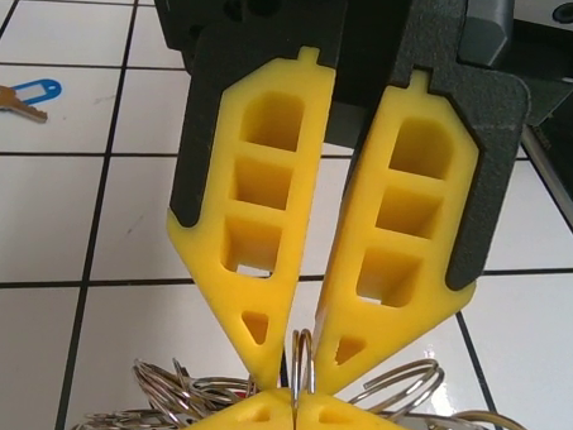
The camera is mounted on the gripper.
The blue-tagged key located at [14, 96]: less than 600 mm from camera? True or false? True
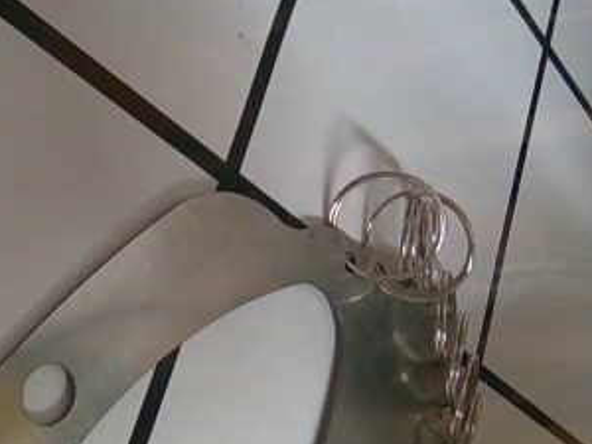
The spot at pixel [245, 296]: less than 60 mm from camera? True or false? False
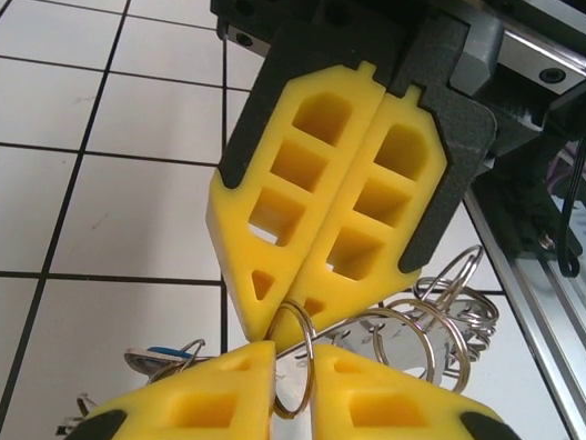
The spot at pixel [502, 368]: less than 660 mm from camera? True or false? True
